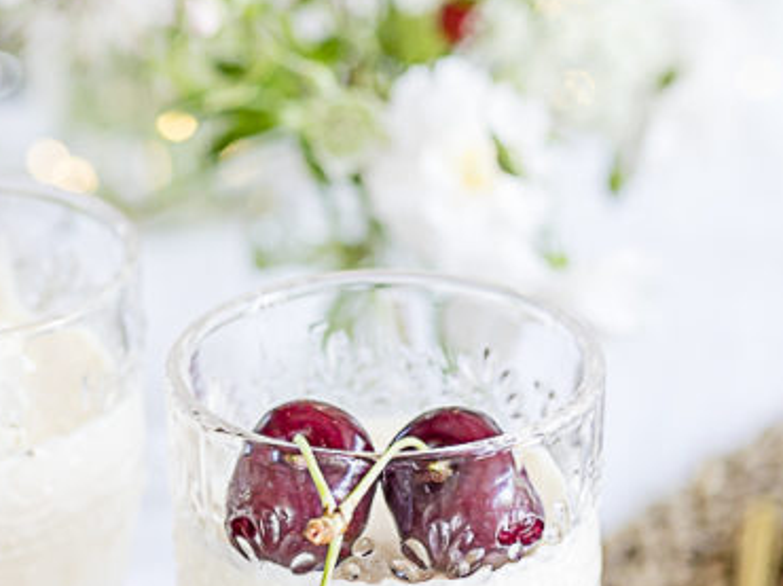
Edge to edge, how wide is the dark red cherry at x=460, y=498 (inches)?
=> approx. 1.1 inches
Estimate the actual length of the cherry pair. (in inches)
=> approx. 2.0 inches
